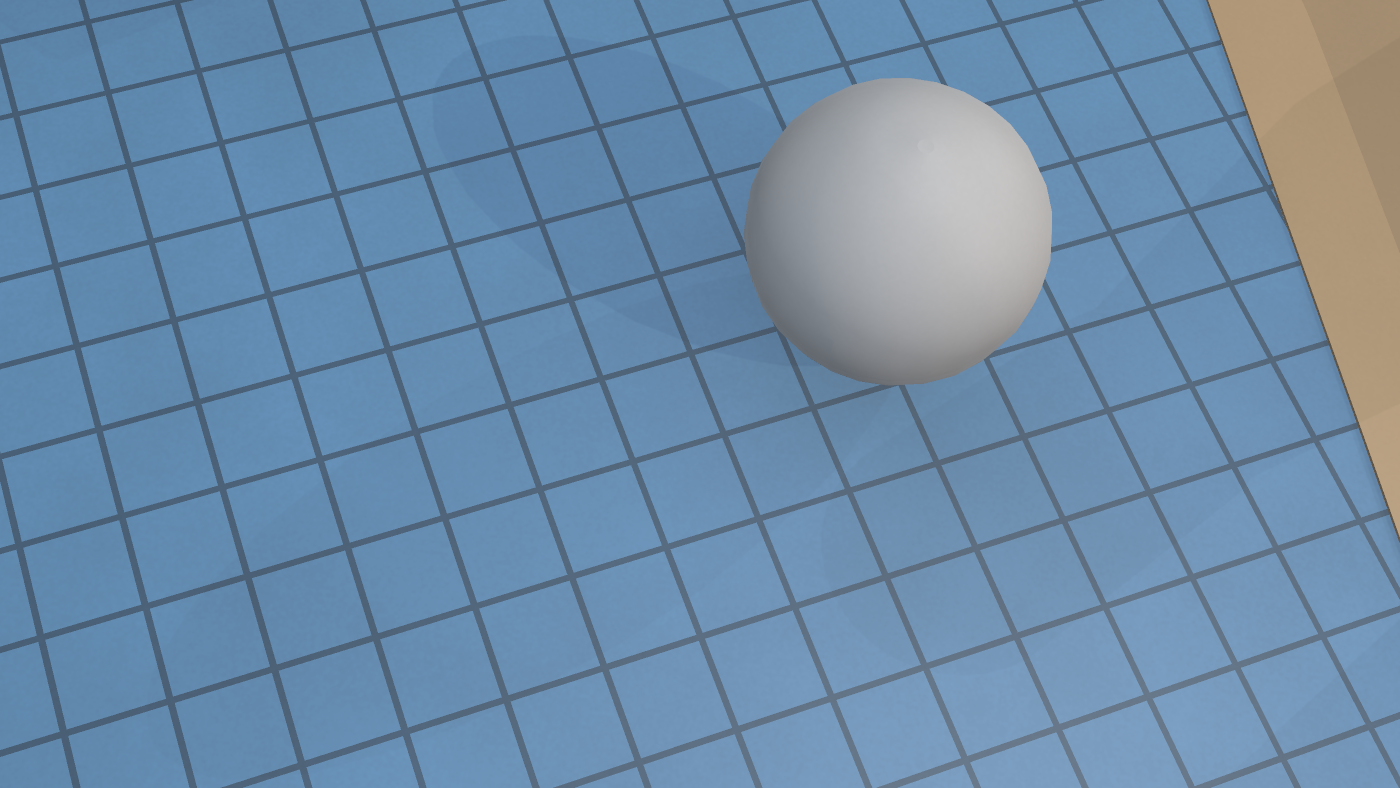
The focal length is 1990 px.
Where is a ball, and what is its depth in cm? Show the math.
Position in the image: (898, 231)
Edges: (744, 232), (1051, 232)
Apparent size = 1051 − 744 = 307 px
Real size ≈ 4.4 cm
Distance from the camera = focal length × real size ÷ apparent size = 1990 × 4.4 ÷ 307 = 28.5 cm
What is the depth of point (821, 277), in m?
0.276
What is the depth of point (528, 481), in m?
0.295
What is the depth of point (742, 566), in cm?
29.1
